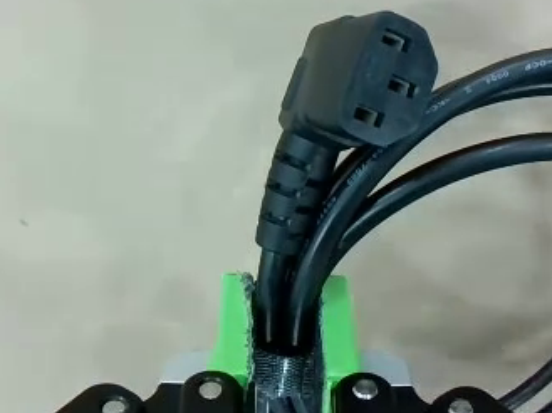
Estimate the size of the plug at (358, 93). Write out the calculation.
Actual span ≈ 2.8 cm
Edge pixels: (337, 149), (389, 13)
Span in pixels = √((389 - 337)² + (149 - 13)²) = 146 px
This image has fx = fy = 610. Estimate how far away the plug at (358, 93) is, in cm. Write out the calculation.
Distance from the camera = focal length · actual span / span in pixels = 610 · 2.8 / 146 = 11.7 cm
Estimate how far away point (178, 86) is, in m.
0.198
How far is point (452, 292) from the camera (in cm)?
19.6
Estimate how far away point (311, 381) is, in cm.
13.6
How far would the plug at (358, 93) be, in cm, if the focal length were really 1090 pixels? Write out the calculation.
Distance from the camera = focal length · actual span / span in pixels = 1090 · 2.8 / 146 = 20.9 cm
